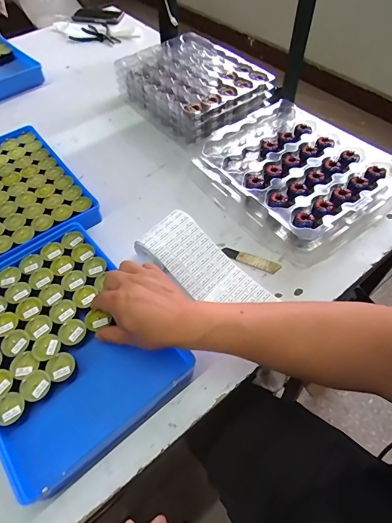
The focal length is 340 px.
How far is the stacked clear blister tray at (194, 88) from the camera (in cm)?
79.6
